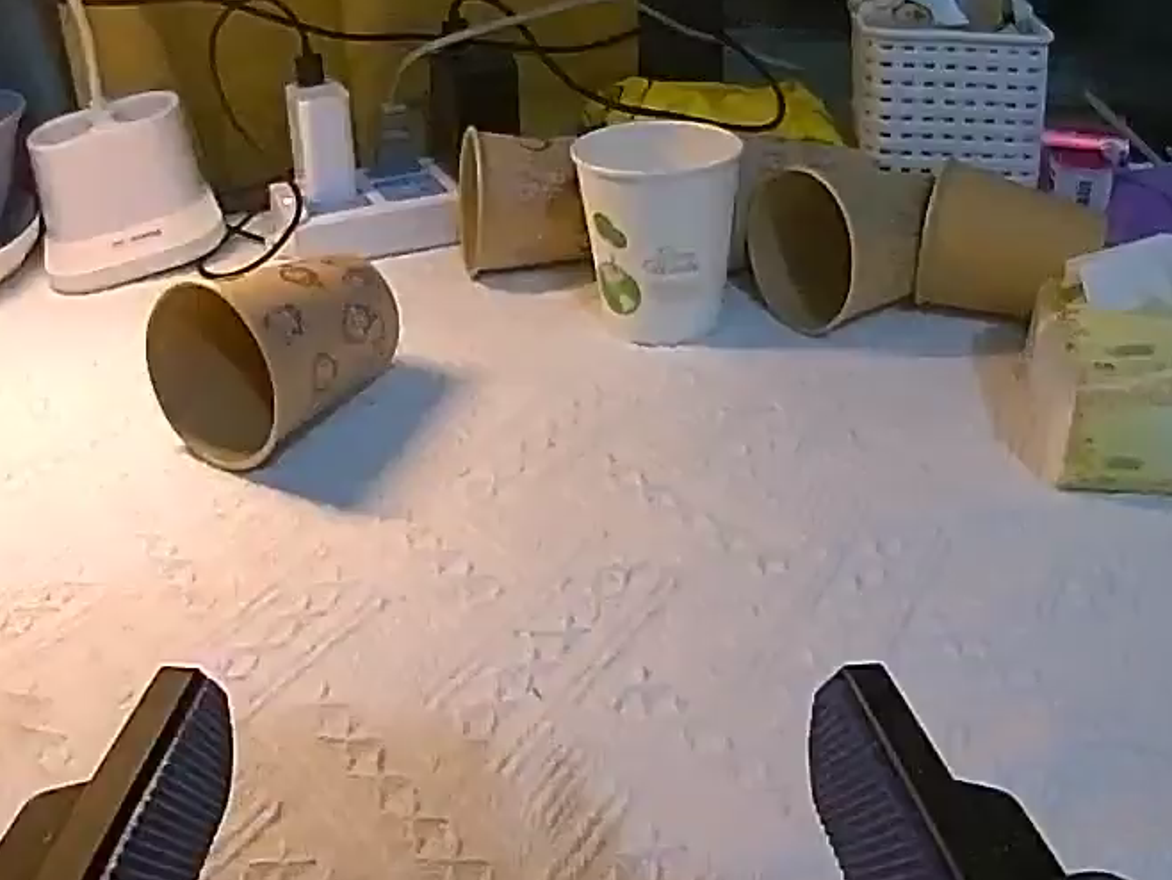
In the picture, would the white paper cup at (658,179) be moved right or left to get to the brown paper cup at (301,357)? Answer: Left.
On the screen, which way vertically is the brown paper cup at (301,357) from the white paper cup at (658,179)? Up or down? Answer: Down.
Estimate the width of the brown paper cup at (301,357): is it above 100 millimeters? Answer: No.
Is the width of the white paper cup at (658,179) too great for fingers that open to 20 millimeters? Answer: Yes.
